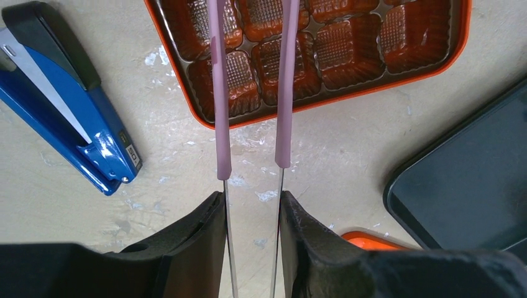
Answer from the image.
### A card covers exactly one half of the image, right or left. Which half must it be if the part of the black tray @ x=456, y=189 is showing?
left

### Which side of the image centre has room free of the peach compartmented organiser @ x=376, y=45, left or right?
left

